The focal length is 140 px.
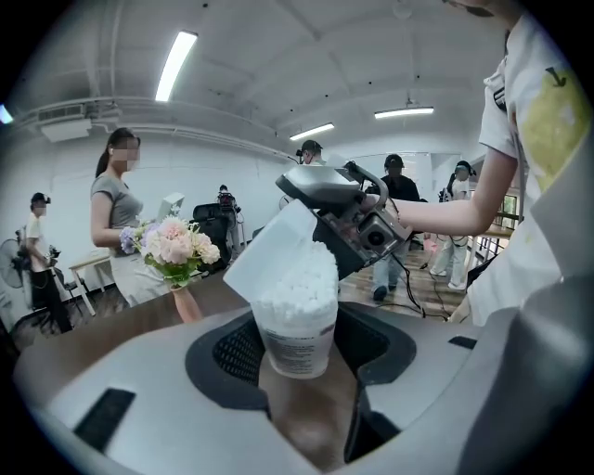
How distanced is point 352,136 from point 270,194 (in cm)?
303.7

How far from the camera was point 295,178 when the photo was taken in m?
0.079

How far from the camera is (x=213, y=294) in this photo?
448 millimetres

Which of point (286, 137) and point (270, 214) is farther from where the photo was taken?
point (270, 214)

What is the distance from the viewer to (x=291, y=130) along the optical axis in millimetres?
3875

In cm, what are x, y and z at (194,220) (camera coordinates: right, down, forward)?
(-105.9, -16.1, 124.8)

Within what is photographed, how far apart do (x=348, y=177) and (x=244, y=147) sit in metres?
3.942

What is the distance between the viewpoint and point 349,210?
14.9cm

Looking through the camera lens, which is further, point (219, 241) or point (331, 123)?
point (331, 123)

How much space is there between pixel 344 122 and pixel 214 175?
3866 mm

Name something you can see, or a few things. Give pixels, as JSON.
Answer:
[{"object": "clear cotton swab container", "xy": [298, 324]}]

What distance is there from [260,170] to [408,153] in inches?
166.48

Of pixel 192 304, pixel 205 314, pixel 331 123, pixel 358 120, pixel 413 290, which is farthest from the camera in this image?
pixel 358 120

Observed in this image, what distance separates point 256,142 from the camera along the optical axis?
346.1 centimetres

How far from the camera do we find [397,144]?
2895mm

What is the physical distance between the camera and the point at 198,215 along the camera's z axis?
1.271 metres

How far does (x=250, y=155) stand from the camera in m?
3.553

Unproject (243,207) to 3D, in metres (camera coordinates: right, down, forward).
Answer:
(-1.436, -0.765, 3.557)
